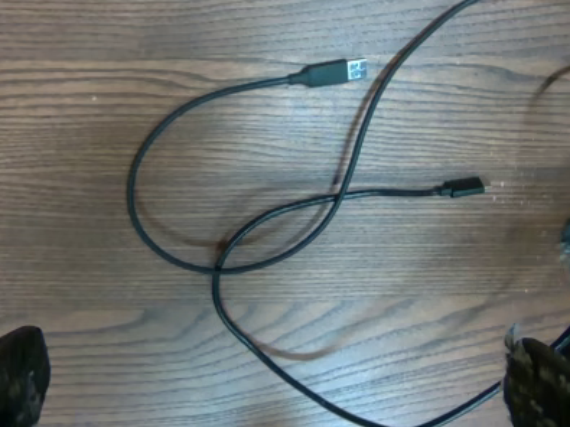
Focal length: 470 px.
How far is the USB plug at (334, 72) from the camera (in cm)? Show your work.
Real size ≈ 5.0 cm
Edge pixels: (289, 80), (365, 67)
Apparent size = sqrt((365 - 289)^2 + (80 - 67)^2) = 77 px
Distance = focal length * real size / apparent size = 470 * 5.0 / 77 = 30.5 cm
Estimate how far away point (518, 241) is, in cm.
32.6
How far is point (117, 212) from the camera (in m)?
0.302
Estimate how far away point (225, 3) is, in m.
0.288
